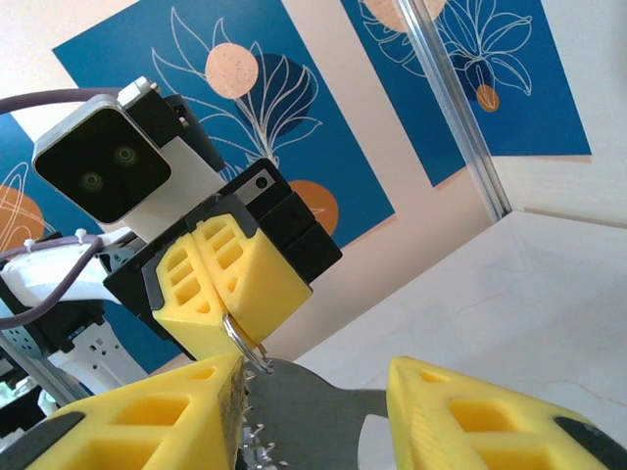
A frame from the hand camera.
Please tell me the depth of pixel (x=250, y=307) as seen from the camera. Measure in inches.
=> 4.9 in.
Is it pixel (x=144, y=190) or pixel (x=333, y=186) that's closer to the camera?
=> Pixel (x=144, y=190).
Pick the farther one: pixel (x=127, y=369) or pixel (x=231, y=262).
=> Pixel (x=127, y=369).
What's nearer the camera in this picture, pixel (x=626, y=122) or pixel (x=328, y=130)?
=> Pixel (x=626, y=122).
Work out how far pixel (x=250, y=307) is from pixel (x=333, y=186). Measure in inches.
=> 28.5 in.
